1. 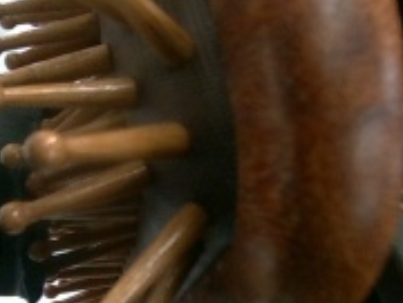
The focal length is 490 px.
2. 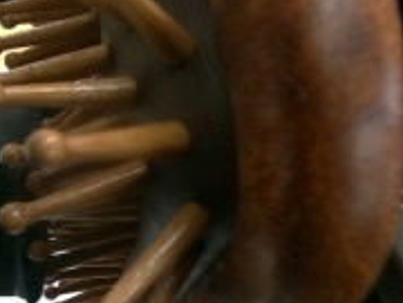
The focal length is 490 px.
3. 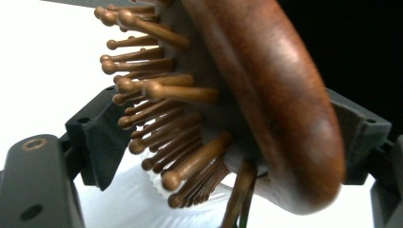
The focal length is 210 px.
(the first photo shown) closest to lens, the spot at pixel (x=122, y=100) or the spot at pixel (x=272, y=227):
spot at pixel (x=272, y=227)
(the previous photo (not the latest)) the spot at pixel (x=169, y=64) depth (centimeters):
7.5
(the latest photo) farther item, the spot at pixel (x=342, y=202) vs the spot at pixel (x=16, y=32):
spot at pixel (x=342, y=202)
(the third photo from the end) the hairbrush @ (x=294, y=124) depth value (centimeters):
5.7
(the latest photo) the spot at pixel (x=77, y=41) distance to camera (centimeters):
24.2
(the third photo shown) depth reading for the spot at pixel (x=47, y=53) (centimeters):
20.7
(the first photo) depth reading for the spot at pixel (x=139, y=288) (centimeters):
7.1
